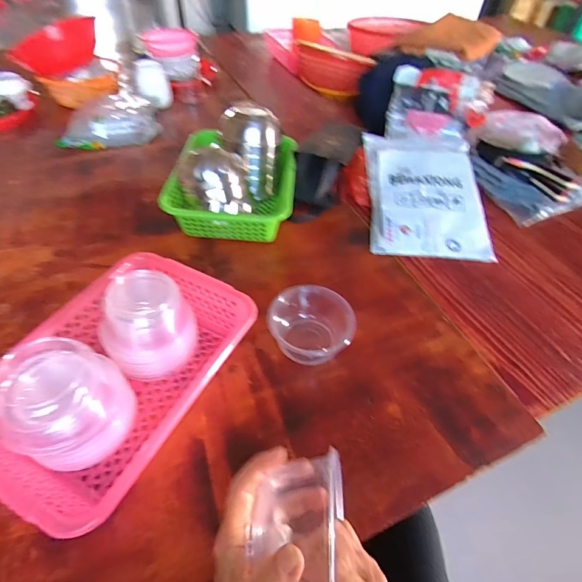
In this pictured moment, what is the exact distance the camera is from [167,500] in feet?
1.28

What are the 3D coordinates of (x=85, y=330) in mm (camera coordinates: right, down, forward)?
(-272, 52, 483)

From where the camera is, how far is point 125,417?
17.00 inches

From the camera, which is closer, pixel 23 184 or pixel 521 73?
pixel 23 184

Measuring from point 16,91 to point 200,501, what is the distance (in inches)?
45.75

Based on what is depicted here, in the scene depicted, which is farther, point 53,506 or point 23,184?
point 23,184

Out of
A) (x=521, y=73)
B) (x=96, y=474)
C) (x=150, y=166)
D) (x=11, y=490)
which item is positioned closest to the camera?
(x=11, y=490)

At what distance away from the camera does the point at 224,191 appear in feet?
2.08

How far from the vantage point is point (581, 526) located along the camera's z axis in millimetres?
1189

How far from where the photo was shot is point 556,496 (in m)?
1.23

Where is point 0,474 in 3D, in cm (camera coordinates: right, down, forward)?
(-27.6, 17.4, 34.6)

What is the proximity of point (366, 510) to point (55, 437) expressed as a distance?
0.34 m

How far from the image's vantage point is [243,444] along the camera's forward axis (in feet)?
1.43

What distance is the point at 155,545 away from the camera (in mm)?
365

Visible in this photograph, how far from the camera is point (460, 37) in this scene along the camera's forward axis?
3.359ft

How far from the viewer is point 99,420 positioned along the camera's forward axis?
39.1cm

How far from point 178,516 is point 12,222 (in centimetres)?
61.7

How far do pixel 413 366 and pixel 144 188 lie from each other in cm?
62.2

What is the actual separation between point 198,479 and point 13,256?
1.689ft

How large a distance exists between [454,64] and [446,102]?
286 millimetres

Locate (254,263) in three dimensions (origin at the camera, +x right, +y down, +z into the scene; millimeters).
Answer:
(-64, -48, 635)

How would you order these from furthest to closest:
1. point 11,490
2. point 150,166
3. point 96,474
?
point 150,166 > point 96,474 > point 11,490

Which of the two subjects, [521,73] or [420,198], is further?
[521,73]
